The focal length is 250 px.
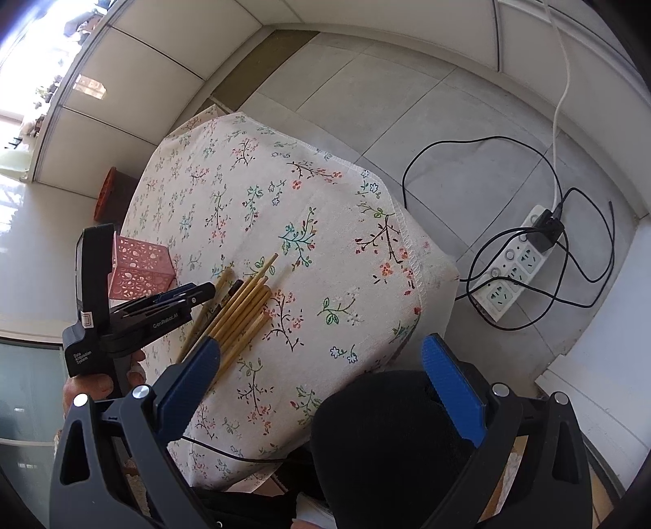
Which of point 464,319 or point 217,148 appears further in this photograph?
point 464,319

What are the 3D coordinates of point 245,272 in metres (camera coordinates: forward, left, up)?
(0.257, 0.081, -0.003)

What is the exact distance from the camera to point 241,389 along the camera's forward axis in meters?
0.241

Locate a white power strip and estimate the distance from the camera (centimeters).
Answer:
(520,265), 30.6 centimeters

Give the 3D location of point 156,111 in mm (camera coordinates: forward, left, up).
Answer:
(810, 777, 739)

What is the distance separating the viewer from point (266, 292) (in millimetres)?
239

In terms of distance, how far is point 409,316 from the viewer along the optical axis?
0.174 meters

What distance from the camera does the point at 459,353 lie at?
0.353 metres

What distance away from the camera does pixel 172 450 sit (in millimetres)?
312

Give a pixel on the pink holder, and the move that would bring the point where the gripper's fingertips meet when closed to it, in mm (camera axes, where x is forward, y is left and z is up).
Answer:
(142,268), offset (161, 254, 37)

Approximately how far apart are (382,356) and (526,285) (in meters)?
0.297

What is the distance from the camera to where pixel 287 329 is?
0.222 m

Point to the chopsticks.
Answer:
(240, 313)

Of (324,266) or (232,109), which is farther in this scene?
(232,109)

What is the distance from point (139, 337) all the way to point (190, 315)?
5.2 cm

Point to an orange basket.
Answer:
(106, 191)

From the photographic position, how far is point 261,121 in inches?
27.19

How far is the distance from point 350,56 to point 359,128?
33.0 centimetres

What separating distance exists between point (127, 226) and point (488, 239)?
788 millimetres

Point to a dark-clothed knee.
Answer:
(387, 439)

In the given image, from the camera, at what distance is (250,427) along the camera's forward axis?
228 millimetres
